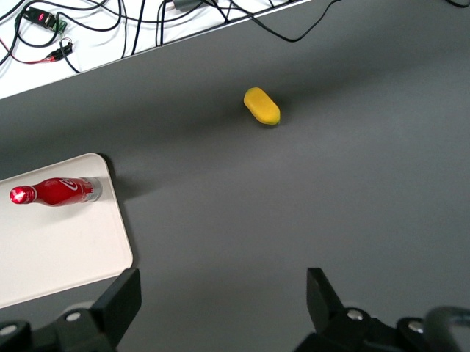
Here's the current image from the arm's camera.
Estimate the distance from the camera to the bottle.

0.478 m

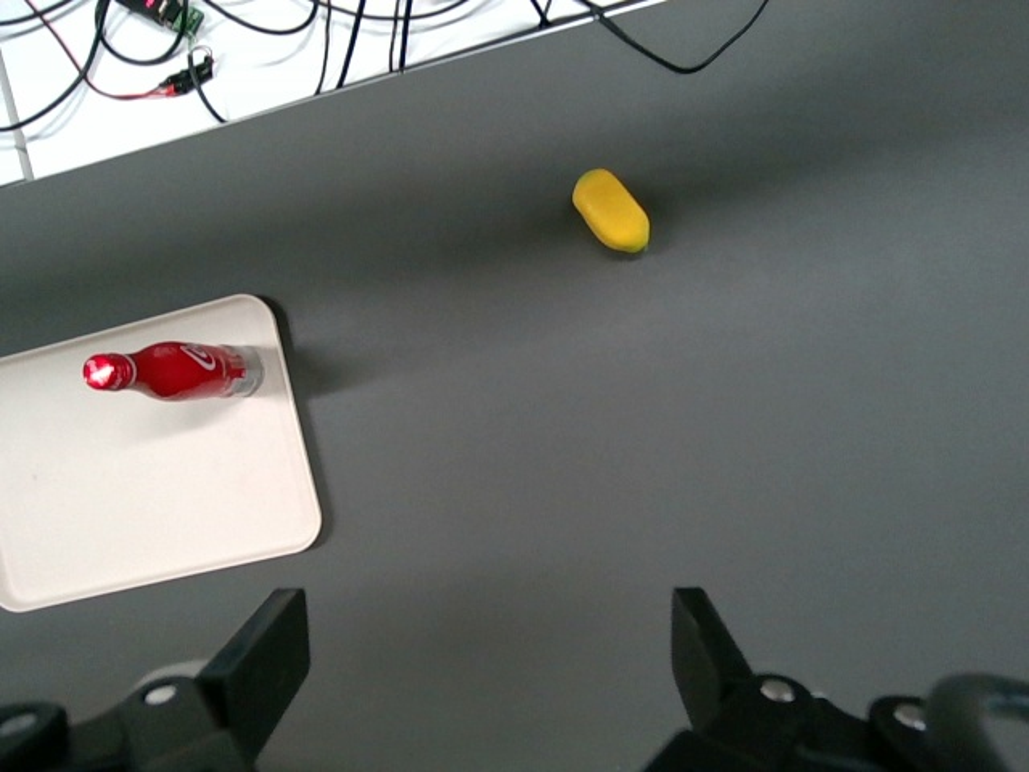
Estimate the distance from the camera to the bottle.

0.505 m

